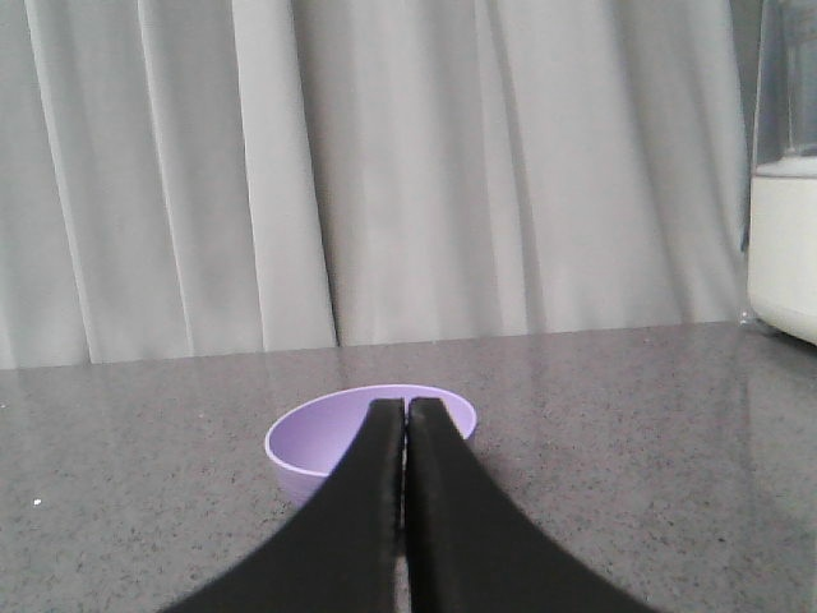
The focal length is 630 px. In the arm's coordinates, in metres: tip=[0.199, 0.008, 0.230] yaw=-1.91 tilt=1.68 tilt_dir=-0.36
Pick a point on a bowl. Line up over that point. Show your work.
Bowl: pixel (308, 441)
Where the gripper would land: below the image
Gap right in the image ≈ -0.075 m
Gap up in the image ≈ 0.288 m
Image right, in the arm's axes = (cos(yaw), sin(yaw)) = (cos(-1.91), sin(-1.91)) = (-0.333, -0.943)
Image up, in the arm's axes = (-sin(yaw), cos(yaw)) = (0.943, -0.333)
Move = gap right · image right + gap up · image up = -0.075 · (-0.333, -0.943) + 0.288 · (0.943, -0.333) = (0.297, -0.025) m
New position = tip + move = (0.199, 0.008) + (0.297, -0.025) = (0.496, -0.017) m
Length of the move = √(0.297² + (-0.025)²) = 0.298 m
Lined up before moving (within 0.02 m)? 0.298 ≥ 0.02, so no
